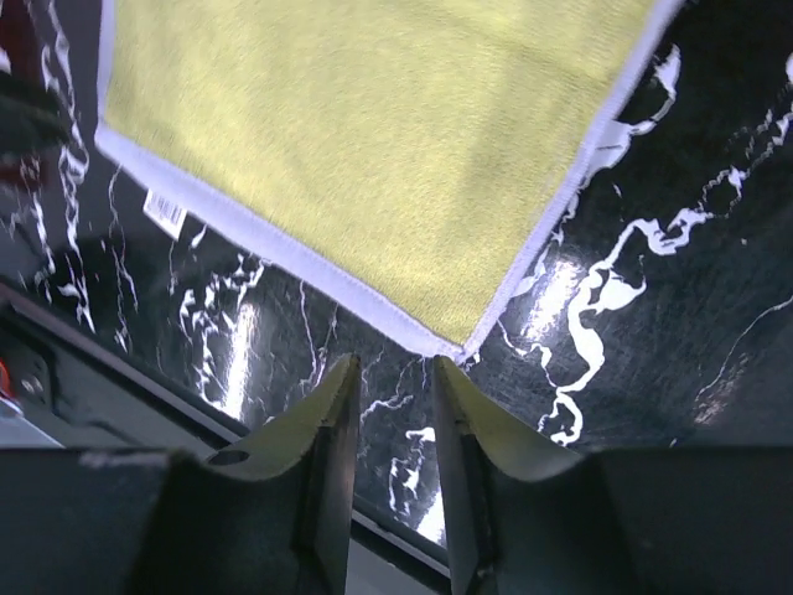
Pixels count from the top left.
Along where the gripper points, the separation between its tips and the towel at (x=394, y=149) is 4 inches.
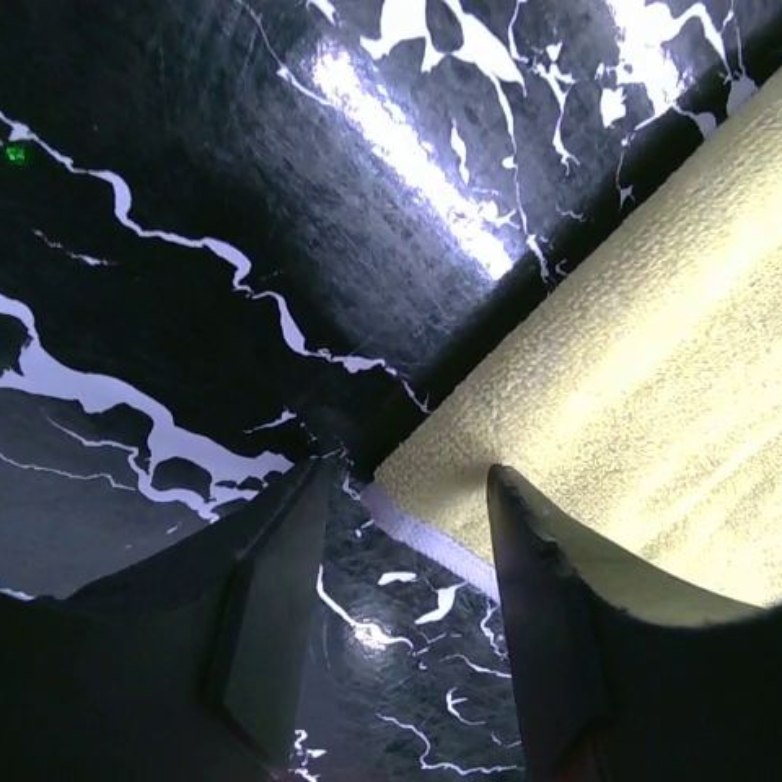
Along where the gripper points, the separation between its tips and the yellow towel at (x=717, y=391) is 1 inch.
